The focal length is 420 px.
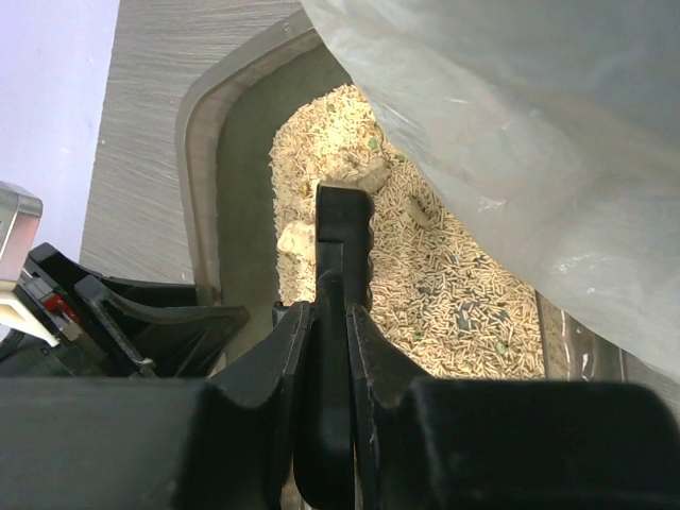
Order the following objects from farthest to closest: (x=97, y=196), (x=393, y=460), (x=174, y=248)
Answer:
(x=97, y=196) → (x=174, y=248) → (x=393, y=460)

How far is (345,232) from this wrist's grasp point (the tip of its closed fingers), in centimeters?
4.5

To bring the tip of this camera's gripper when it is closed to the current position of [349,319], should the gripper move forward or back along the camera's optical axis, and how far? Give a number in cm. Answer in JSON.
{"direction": "back", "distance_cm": 2.6}

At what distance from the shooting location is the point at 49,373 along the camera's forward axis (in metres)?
0.21

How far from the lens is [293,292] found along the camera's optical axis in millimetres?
349

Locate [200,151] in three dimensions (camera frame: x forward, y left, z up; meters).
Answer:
(0.296, 0.095, 0.077)

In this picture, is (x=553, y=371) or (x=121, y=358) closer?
(x=553, y=371)

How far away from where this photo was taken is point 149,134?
48.0 cm

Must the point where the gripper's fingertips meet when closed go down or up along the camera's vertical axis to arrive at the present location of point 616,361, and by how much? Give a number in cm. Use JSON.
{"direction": "down", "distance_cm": 2.6}

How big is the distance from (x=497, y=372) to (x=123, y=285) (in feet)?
0.79

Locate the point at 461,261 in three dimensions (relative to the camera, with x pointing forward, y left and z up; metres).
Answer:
(0.270, -0.082, -0.001)

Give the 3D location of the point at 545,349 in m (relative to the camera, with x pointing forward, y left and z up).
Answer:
(0.182, -0.093, -0.039)

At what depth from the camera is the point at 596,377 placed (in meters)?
0.17

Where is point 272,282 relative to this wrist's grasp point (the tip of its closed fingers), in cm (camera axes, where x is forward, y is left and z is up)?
(20.6, 5.0, -0.1)

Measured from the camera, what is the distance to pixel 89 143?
552mm

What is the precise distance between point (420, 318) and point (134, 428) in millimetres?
266

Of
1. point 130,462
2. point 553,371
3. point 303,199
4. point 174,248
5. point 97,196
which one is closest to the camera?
point 130,462

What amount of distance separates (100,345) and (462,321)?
0.702ft

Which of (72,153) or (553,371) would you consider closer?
(553,371)

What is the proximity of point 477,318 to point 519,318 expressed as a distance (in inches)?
0.97

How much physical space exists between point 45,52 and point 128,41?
10.5 cm

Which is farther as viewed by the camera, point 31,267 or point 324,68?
point 324,68

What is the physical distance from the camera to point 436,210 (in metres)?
0.28

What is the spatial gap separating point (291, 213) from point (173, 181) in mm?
186

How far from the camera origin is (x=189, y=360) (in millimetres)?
262

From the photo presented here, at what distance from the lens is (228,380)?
3.05 inches

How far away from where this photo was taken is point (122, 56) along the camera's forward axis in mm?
509
